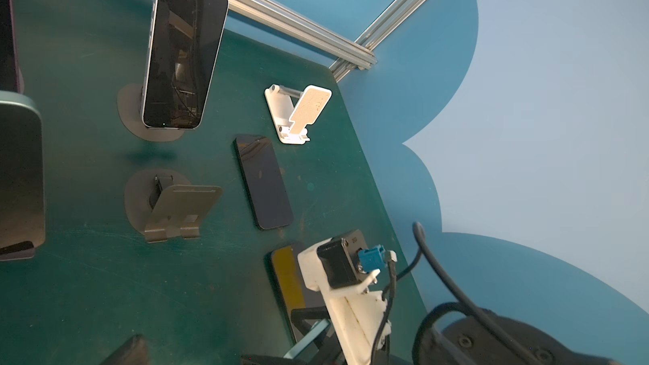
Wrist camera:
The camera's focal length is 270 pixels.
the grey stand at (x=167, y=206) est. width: 9.1 centimeters
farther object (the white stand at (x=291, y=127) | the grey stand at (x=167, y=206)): the white stand
